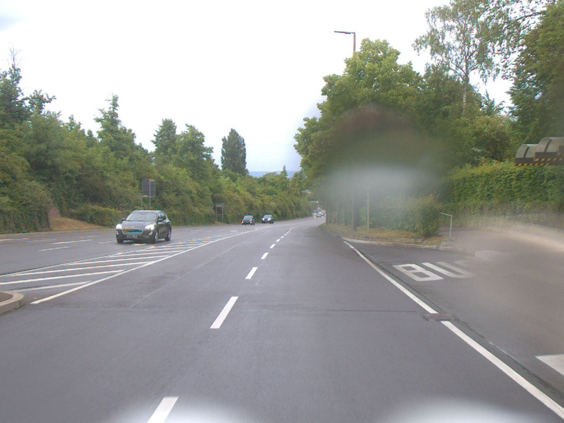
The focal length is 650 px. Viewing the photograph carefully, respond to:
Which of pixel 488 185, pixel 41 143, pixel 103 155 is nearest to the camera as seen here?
pixel 488 185

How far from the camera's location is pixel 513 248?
18653 millimetres

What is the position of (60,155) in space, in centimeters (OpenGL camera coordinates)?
(-1493, 358, -4496)

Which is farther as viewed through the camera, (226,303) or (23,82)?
(23,82)

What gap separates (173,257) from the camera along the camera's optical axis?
70.1ft

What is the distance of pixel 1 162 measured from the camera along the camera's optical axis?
38.2 metres

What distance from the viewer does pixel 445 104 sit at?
142ft

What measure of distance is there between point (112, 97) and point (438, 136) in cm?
3849

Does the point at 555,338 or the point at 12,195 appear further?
the point at 12,195

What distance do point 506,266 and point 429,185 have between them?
2635 centimetres

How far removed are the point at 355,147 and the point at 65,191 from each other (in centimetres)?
2522

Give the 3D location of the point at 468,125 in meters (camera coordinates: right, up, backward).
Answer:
(11.52, 5.05, -39.89)

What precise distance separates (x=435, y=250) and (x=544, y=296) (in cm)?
1149

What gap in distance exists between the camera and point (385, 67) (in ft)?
111

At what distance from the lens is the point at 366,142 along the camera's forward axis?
113 ft

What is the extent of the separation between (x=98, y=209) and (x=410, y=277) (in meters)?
40.7

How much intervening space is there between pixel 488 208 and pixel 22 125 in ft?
111

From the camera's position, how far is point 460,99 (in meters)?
40.8

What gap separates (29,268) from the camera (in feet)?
55.7

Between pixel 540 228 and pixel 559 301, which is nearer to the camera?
pixel 559 301

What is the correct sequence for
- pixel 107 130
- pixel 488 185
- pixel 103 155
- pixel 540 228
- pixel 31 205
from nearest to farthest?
pixel 540 228, pixel 488 185, pixel 31 205, pixel 103 155, pixel 107 130

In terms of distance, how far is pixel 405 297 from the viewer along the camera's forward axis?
37.5ft

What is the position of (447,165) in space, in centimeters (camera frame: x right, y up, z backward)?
(970, 259, -3794)
